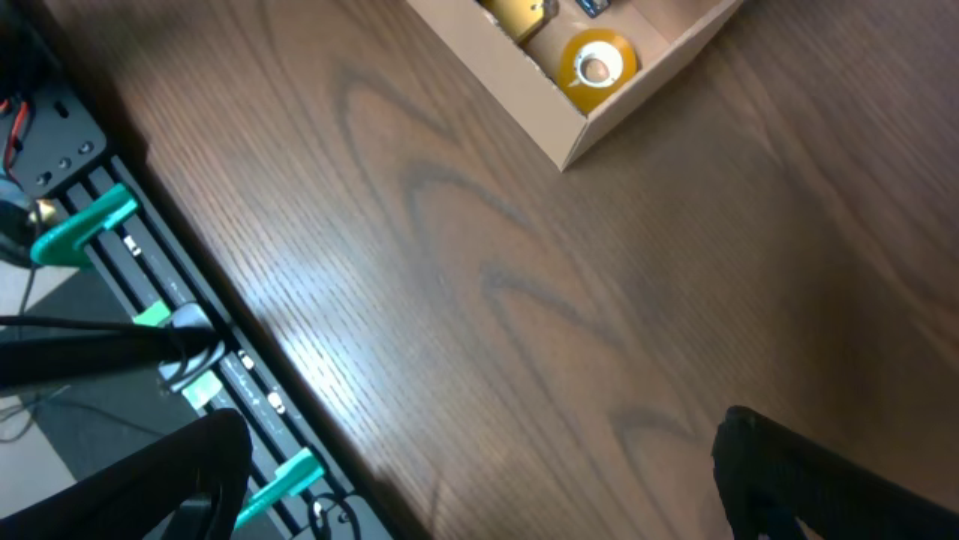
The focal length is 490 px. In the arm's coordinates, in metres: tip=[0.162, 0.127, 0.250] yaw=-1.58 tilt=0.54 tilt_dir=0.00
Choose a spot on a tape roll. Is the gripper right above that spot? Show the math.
Tape roll: at (601, 65)
Spot straight below the gripper: (480, 354)
Offset right in the picture ≈ 0.090 m
Offset up in the picture ≈ 0.212 m
Picture right, in the arm's axes = (cos(yaw), sin(yaw)) = (cos(-1.58), sin(-1.58)) = (-0.009, -1.000)
Picture up, in the arm's axes = (-sin(yaw), cos(yaw)) = (1.000, -0.009)
Move = offset right * picture right + offset up * picture up = 0.090 * (-0.009, -1.000) + 0.212 * (1.000, -0.009) = (0.211, -0.092) m
Target = tip + move = (0.162, 0.127) + (0.211, -0.092) = (0.373, 0.035) m
Length of the move = sqrt(0.211^2 + (-0.092)^2) = 0.230 m
Lined up (within 0.02 m)? 0.230 >= 0.02, so no
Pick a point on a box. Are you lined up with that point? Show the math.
Box: at (667, 27)
Spot straight below the gripper: (480, 354)
Offset right in the picture ≈ 0.144 m
Offset up in the picture ≈ 0.247 m
Picture right, in the arm's axes = (cos(yaw), sin(yaw)) = (cos(-1.58), sin(-1.58)) = (-0.009, -1.000)
Picture up, in the arm's axes = (-sin(yaw), cos(yaw)) = (1.000, -0.009)
Move = offset right * picture right + offset up * picture up = 0.144 * (-0.009, -1.000) + 0.247 * (1.000, -0.009) = (0.246, -0.146) m
Target = tip + move = (0.162, 0.127) + (0.246, -0.146) = (0.408, -0.019) m
Length of the move = sqrt(0.246^2 + (-0.146)^2) = 0.286 m
Lined up (within 0.02 m)? 0.286 >= 0.02, so no
